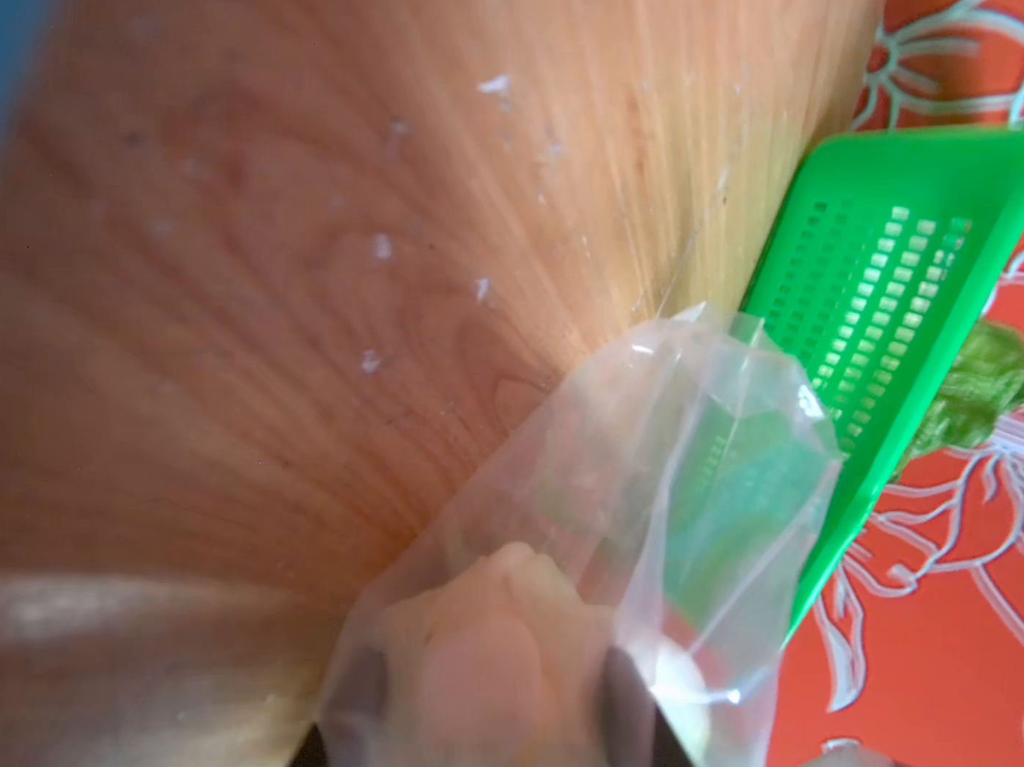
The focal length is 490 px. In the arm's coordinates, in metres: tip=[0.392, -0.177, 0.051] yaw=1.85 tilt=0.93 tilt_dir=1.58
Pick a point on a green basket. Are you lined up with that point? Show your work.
Green basket: pixel (907, 213)
Spot straight below the gripper: (387, 578)
Gap right in the picture: about 0.281 m
Gap up in the picture: about 0.011 m
Picture right, in the arm's axes = (cos(yaw), sin(yaw)) = (cos(1.85), sin(1.85)) = (-0.276, 0.961)
Picture up, in the arm's axes = (-sin(yaw), cos(yaw)) = (-0.961, -0.276)
Move = gap right * picture right + gap up * picture up = 0.281 * (-0.276, 0.961) + 0.011 * (-0.961, -0.276) = (-0.088, 0.267) m
New position = tip + move = (0.392, -0.177) + (-0.088, 0.267) = (0.304, 0.090) m
Length of the move = sqrt((-0.088)^2 + 0.267^2) = 0.281 m
Lined up (within 0.02 m)? 0.281 >= 0.02, so no
